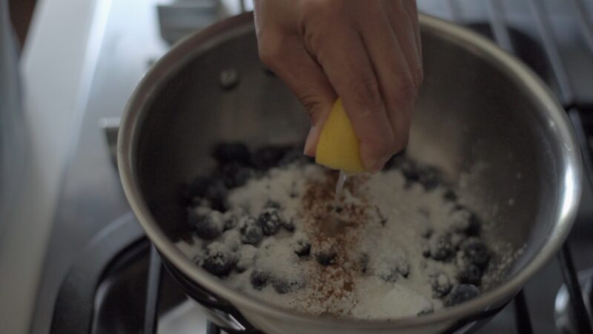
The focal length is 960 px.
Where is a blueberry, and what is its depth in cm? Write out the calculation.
Pixel: (231, 153)
Edges: (212, 151), (250, 154)
Size in pixels = √((250 - 212)² + (154 - 151)²) = 38 px
Actual size ≈ 2.2 cm
Distance = focal length × actual size / size in pixels = 960 × 2.2 / 38 = 55.6 cm
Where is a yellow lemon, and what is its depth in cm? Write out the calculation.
Pixel: (339, 142)
Edges: (333, 103), (344, 171)
Size in pixels = √((344 - 333)² + (171 - 103)²) = 69 px
Actual size ≈ 3.1 cm
Distance = focal length × actual size / size in pixels = 960 × 3.1 / 69 = 43.1 cm
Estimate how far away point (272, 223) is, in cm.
50.4
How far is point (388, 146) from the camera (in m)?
0.421
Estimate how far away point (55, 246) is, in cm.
51.3
